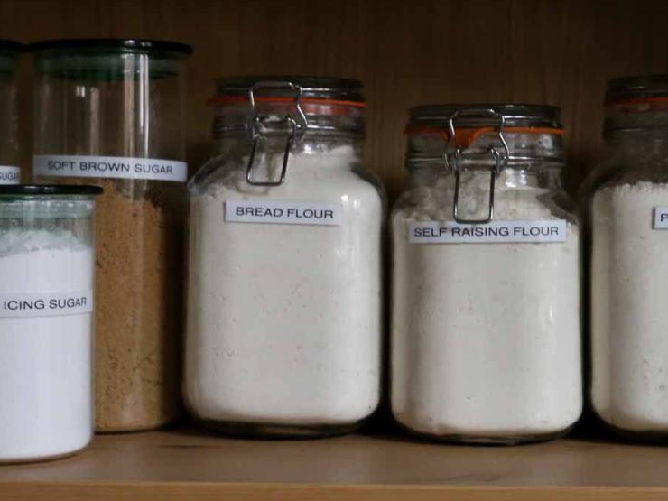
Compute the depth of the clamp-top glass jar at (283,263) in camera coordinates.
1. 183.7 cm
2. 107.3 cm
2.
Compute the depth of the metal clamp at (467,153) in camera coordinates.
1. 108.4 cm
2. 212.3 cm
1.
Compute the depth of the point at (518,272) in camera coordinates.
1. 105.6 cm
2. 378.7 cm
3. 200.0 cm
1.
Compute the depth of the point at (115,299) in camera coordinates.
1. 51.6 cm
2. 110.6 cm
2.
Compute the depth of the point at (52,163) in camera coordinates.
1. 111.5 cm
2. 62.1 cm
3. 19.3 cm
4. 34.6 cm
1.
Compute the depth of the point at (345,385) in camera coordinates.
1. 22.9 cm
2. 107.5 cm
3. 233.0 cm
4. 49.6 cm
2.
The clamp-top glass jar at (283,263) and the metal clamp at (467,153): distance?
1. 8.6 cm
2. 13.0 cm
2.
